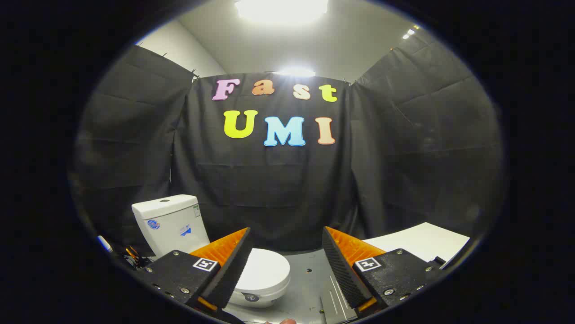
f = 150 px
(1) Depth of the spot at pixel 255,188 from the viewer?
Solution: 114.4 centimetres
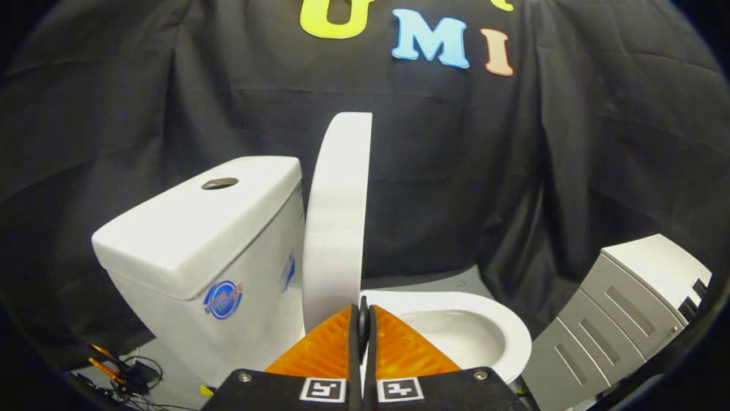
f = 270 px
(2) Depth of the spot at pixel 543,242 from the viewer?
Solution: 100.0 centimetres
